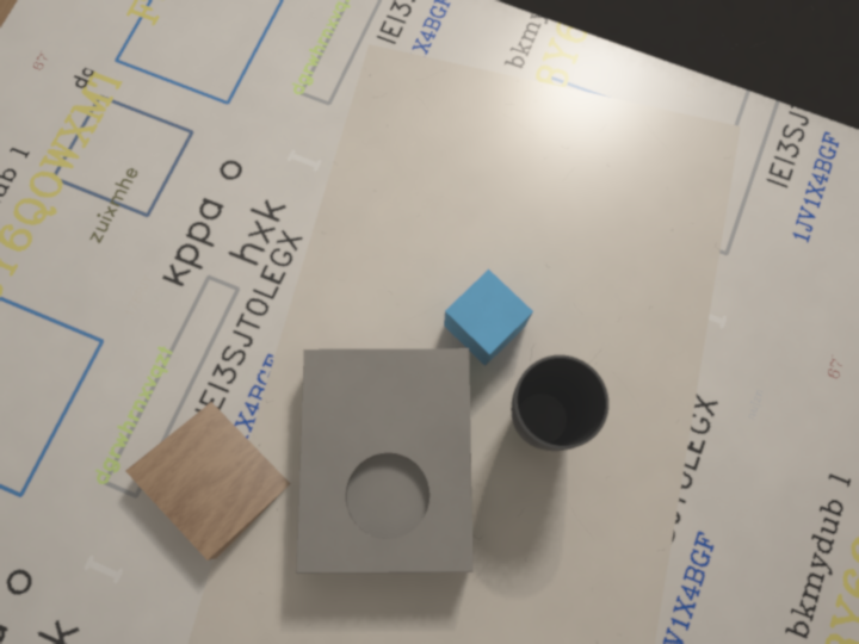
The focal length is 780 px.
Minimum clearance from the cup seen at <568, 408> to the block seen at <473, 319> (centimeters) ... 3 centimeters
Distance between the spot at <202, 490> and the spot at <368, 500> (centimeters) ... 11 centimeters
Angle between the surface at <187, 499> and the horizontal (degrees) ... 18 deg
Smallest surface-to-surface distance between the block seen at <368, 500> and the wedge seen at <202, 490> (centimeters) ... 1 centimeter
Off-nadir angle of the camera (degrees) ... 14 deg
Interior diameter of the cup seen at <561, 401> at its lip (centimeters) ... 5 centimeters
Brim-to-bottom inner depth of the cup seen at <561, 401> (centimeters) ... 8 centimeters
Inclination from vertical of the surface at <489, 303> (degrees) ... 90 deg
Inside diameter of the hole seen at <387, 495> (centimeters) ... 5 centimeters
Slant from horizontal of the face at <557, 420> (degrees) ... 0 deg
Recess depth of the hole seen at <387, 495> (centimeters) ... 1 centimeter
